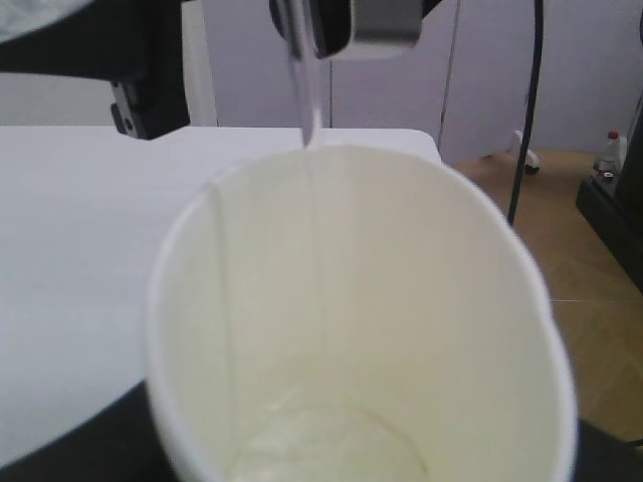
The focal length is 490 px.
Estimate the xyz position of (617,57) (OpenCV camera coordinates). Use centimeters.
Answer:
(128.1, -72.3, 215.9)

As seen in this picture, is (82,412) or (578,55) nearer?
(82,412)

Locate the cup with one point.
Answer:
(402,301)

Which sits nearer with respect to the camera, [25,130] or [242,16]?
[25,130]

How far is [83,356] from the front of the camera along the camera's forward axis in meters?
0.277

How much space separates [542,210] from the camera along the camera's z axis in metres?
2.050

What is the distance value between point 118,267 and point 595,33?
2.321 m

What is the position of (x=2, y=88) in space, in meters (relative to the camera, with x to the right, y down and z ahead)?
(-0.400, -0.170, 0.625)

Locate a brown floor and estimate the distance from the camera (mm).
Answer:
(593, 291), 1622 mm

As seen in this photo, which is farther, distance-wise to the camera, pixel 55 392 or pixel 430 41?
pixel 430 41

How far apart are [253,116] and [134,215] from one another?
1.547 m

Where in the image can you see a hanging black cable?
(531, 100)

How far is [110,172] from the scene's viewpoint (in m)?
0.477

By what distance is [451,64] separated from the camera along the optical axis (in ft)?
6.310

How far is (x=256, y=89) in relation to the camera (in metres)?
1.840

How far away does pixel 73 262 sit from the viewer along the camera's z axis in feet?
1.162

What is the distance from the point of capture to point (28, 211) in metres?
0.418

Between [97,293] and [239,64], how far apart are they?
1589mm

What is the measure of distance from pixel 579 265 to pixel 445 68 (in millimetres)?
877

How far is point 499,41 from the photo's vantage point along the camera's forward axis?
6.317 feet

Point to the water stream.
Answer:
(306,90)
